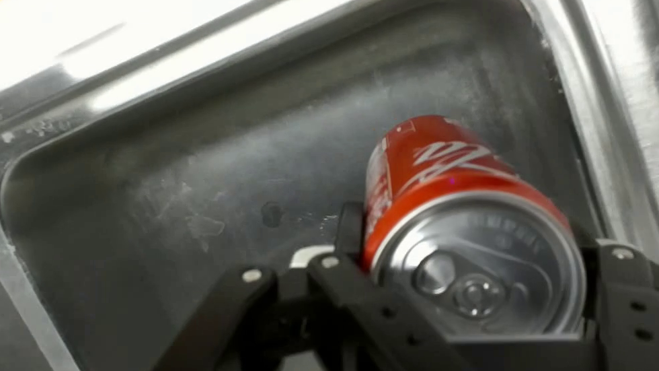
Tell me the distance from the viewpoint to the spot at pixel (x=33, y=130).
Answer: 27.8 cm
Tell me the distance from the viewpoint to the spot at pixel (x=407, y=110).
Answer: 38.3 cm
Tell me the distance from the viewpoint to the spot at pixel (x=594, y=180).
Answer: 24.5 cm
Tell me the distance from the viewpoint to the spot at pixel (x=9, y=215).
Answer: 30.6 cm
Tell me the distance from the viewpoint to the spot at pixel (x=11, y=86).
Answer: 27.3 cm
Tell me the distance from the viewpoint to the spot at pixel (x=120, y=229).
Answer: 39.8 cm
